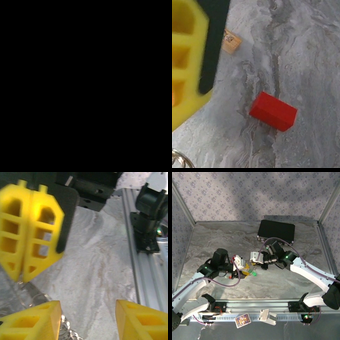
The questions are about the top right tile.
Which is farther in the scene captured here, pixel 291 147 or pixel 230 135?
pixel 291 147

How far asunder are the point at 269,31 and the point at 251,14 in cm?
4.9

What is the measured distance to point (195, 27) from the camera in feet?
0.260

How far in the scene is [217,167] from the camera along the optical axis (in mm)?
308

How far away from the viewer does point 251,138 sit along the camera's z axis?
1.148 feet

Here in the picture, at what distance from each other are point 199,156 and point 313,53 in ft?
0.988

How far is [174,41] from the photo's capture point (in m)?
0.076

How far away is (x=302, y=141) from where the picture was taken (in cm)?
38.2

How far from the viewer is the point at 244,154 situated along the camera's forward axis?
0.333 meters

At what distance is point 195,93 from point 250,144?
0.895 feet

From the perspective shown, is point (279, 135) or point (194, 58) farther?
point (279, 135)

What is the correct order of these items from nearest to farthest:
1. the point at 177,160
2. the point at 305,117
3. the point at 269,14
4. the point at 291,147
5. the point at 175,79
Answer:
1. the point at 175,79
2. the point at 177,160
3. the point at 291,147
4. the point at 305,117
5. the point at 269,14

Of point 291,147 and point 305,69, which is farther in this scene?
point 305,69

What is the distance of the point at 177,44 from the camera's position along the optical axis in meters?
0.077

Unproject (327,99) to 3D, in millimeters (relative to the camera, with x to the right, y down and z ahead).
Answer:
(120, 28, 446)

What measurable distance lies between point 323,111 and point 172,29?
0.378 metres

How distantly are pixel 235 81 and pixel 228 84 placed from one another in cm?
1.4

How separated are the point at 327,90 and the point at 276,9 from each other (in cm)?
19.4

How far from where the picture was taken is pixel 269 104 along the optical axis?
1.169 feet

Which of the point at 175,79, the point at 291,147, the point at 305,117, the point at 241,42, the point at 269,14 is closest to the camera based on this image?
the point at 175,79

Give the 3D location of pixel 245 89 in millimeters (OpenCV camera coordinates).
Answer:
(-18, 9, 390)

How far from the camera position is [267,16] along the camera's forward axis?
1.644 feet

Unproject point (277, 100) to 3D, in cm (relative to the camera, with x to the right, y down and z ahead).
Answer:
(3.1, 2.4, 36.4)
